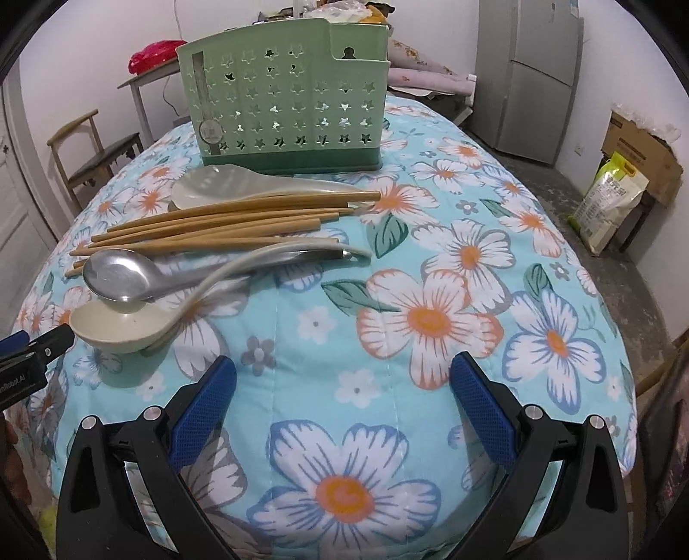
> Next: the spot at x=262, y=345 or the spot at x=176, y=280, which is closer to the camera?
The spot at x=262, y=345.
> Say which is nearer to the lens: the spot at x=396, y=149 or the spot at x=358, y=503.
The spot at x=358, y=503.
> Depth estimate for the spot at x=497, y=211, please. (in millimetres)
176 millimeters.
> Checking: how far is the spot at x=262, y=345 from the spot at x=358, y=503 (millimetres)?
78 millimeters.
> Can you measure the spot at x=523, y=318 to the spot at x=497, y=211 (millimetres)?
100 millimeters.
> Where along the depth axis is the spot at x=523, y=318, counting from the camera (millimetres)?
116 millimeters.
